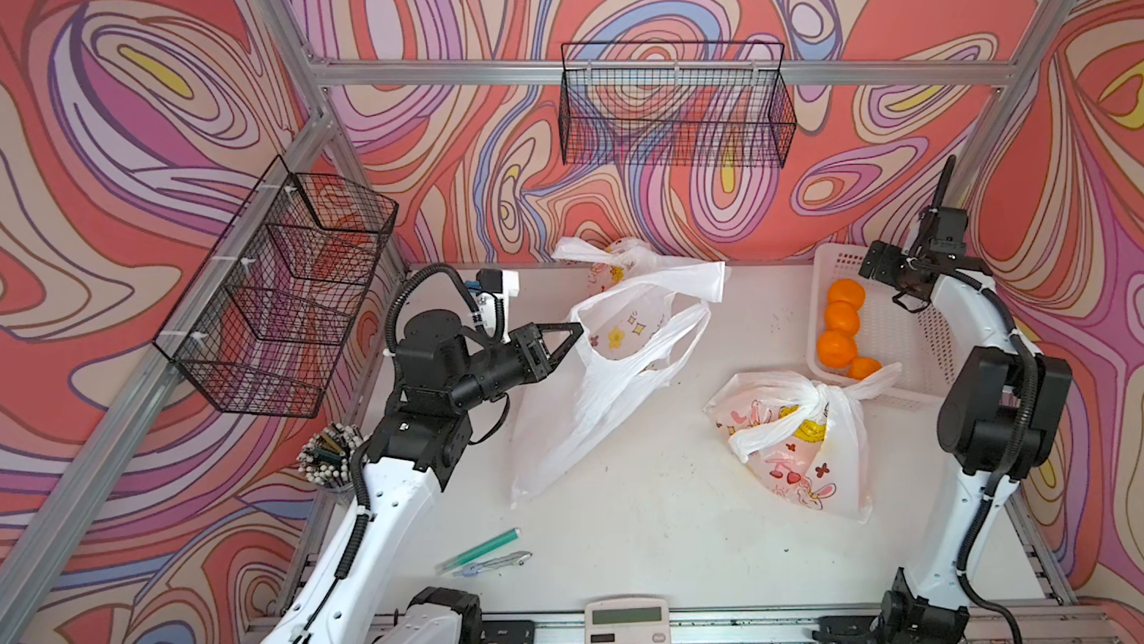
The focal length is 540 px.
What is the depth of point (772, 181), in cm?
111.5
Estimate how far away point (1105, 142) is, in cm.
75.6
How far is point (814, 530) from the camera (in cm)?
85.0
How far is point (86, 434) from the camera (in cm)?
54.7
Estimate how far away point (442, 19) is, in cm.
86.6
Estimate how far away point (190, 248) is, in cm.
68.2
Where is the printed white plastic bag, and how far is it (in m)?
(806, 439), 0.832 m
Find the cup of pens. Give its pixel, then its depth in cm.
(327, 453), 77.1 cm
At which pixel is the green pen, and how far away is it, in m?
(444, 565), 0.812 m
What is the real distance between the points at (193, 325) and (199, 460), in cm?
18.8
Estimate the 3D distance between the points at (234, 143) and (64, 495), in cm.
47.9
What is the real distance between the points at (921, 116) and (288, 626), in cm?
116.2
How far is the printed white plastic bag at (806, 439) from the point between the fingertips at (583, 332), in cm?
39.8
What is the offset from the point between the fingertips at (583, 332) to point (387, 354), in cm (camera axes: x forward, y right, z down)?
-16.8, -17.7, 1.7
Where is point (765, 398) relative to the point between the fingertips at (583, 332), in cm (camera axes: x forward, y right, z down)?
13.9, 27.1, 10.6
